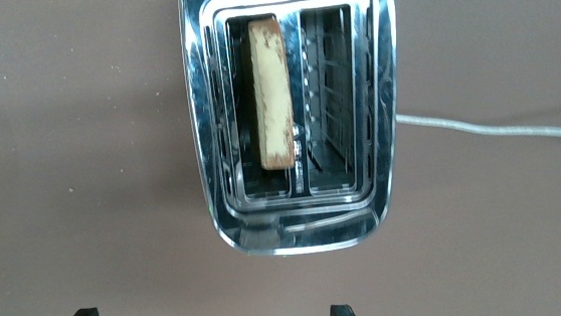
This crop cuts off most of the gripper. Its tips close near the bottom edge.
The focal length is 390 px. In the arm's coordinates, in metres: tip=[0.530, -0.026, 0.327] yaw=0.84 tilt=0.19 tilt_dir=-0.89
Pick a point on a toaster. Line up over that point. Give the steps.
Toaster: at (209, 181)
Spot straight below the gripper: (231, 187)
Offset right in the picture: about -0.018 m
Offset up in the picture: about 0.004 m
Picture right, in the arm's axes = (cos(yaw), sin(yaw)) = (cos(0.84), sin(0.84)) = (0.667, 0.745)
Picture up, in the arm's axes = (-sin(yaw), cos(yaw)) = (-0.745, 0.667)
Move = offset right * picture right + offset up * picture up = -0.018 * (0.667, 0.745) + 0.004 * (-0.745, 0.667) = (-0.015, -0.011) m
Goal = tip + move = (0.530, -0.026) + (-0.015, -0.011) = (0.515, -0.037) m
Length of the move = sqrt((-0.015)^2 + (-0.011)^2) = 0.019 m
Lined up before moving (within 0.02 m)? 0.019 < 0.02, so yes
